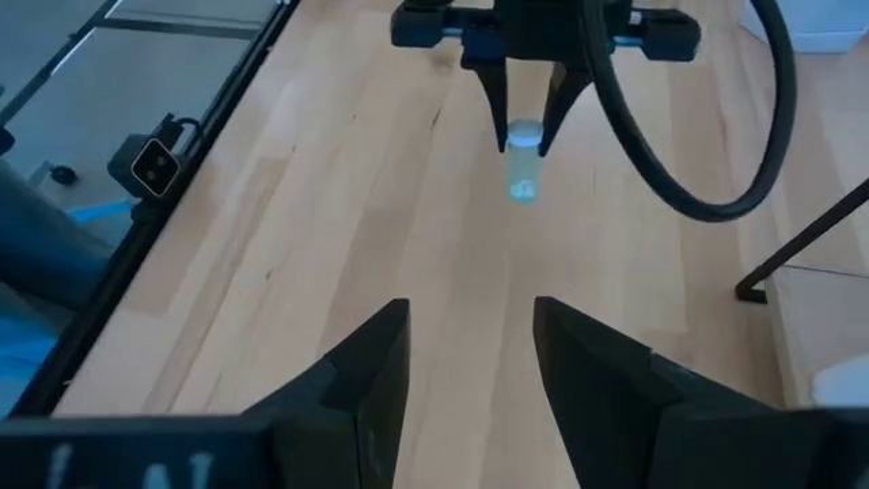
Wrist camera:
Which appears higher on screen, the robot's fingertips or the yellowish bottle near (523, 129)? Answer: The yellowish bottle near (523, 129).
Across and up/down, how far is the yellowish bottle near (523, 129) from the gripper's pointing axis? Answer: Right by 5.4 centimetres, up by 2.1 centimetres.
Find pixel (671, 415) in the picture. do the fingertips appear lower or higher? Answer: Higher.
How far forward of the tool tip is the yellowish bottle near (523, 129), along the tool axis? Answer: 22.8 centimetres.
